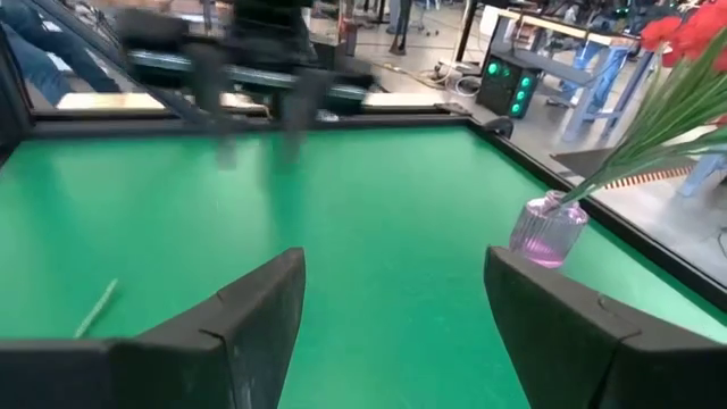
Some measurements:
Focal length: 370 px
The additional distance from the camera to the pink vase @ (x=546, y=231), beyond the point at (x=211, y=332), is 32.8 cm.
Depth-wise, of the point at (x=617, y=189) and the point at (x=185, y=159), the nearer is the point at (x=185, y=159).
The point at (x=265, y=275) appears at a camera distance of 8.2 cm.
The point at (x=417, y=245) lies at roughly 42.6 cm from the camera.
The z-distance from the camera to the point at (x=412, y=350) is 31.0 cm.
